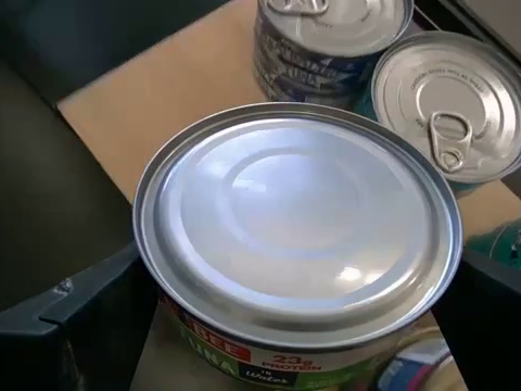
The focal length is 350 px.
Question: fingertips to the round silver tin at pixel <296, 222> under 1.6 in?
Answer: yep

